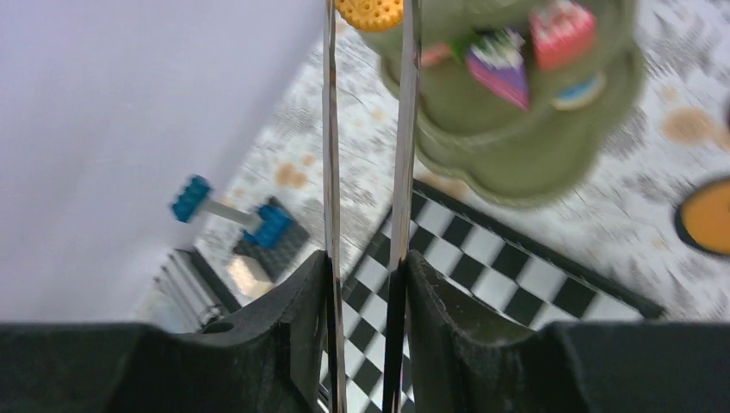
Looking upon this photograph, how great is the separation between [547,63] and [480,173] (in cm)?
16.9

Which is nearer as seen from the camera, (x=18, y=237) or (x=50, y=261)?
(x=18, y=237)

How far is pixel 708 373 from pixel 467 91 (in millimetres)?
369

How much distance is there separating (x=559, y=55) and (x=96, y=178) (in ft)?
2.276

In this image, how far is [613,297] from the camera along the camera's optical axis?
357mm

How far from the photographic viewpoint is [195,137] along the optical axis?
700 millimetres

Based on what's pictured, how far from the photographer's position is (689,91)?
1.276 feet

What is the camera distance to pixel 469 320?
77 millimetres

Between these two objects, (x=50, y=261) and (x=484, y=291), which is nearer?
(x=484, y=291)

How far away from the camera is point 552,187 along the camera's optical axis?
421 millimetres

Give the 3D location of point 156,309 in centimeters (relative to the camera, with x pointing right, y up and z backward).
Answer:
(-43.5, -20.2, -75.7)

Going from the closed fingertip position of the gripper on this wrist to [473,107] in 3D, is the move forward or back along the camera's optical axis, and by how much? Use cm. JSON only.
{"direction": "forward", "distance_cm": 20.8}

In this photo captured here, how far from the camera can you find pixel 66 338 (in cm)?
3.3

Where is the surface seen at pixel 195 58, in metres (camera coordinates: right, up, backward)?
(-0.296, 0.262, -0.633)

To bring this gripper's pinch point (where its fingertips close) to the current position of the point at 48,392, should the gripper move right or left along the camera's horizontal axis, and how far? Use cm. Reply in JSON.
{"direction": "left", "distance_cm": 2.6}

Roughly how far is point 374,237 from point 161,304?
0.516 meters

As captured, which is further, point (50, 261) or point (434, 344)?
point (50, 261)

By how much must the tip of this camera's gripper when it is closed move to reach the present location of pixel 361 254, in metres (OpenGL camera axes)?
(-0.008, -0.042, -0.367)

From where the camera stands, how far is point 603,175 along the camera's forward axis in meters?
0.409

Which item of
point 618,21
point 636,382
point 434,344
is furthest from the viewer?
point 618,21

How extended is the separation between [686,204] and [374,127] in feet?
1.320

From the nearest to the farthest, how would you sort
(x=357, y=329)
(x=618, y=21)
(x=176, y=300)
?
1. (x=618, y=21)
2. (x=357, y=329)
3. (x=176, y=300)

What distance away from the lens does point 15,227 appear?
1.878 ft

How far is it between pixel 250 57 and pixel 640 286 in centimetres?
69.7

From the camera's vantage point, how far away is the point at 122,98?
0.588 m

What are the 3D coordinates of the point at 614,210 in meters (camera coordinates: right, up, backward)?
(0.263, 0.000, -0.394)

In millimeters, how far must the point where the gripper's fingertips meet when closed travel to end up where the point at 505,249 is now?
314
